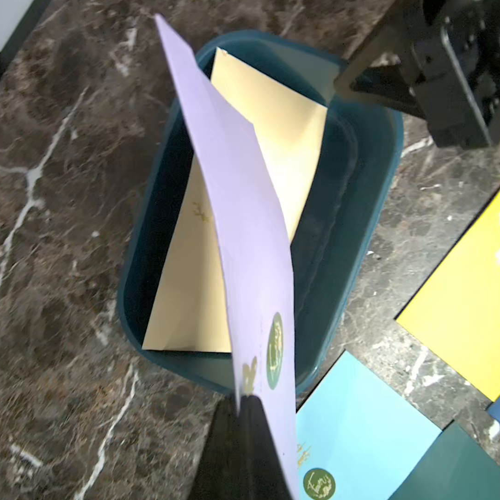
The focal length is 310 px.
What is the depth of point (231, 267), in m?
0.091
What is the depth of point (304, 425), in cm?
29.9
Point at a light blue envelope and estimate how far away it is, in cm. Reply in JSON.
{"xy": [367, 435], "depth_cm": 29.4}
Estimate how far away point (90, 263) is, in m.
0.315
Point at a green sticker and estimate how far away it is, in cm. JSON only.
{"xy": [318, 482], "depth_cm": 30.0}
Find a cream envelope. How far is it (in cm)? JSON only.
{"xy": [290, 168], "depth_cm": 26.6}
